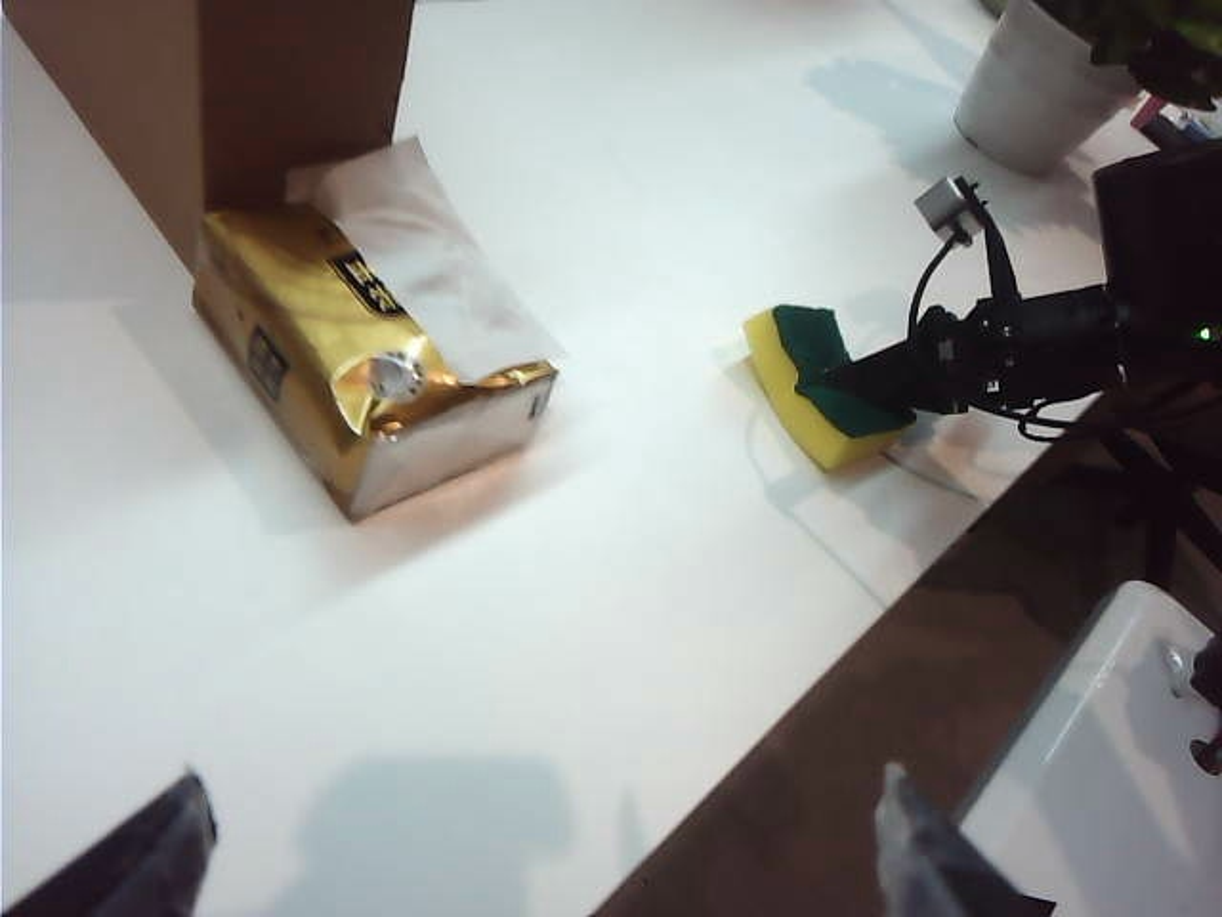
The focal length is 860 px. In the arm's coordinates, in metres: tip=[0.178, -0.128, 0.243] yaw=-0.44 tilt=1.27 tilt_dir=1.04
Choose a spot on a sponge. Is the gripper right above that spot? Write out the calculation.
Sponge: pixel (837, 428)
Where the gripper would land: below the image
Offset right in the image ≈ 0.188 m
Offset up in the image ≈ 0.310 m
Image right, in the arm's axes = (cos(yaw), sin(yaw)) = (cos(-0.44), sin(-0.44)) = (0.905, -0.426)
Image up, in the arm's axes = (-sin(yaw), cos(yaw)) = (0.426, 0.905)
Move = offset right · image right + offset up · image up = 0.188 · (0.905, -0.426) + 0.310 · (0.426, 0.905) = (0.302, 0.200) m
Goal = tip + move = (0.178, -0.128) + (0.302, 0.200) = (0.480, 0.072) m
Distance to move = √(0.302² + 0.200²) = 0.362 m
Lined up (within 0.02 m)? 0.362 ≥ 0.02, so no
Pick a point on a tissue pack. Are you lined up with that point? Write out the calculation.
Tissue pack: pixel (354, 381)
Where the gripper would land: below the image
Offset right in the image ≈ -0.060 m
Offset up in the image ≈ 0.218 m
Image right, in the arm's axes = (cos(yaw), sin(yaw)) = (cos(-0.44), sin(-0.44)) = (0.905, -0.426)
Image up, in the arm's axes = (-sin(yaw), cos(yaw)) = (0.426, 0.905)
Move = offset right · image right + offset up · image up = -0.060 · (0.905, -0.426) + 0.218 · (0.426, 0.905) = (0.039, 0.223) m
Goal = tip + move = (0.178, -0.128) + (0.039, 0.223) = (0.217, 0.095) m
Distance to move = √(0.039² + 0.223²) = 0.226 m
Lined up (within 0.02 m)? 0.226 ≥ 0.02, so no
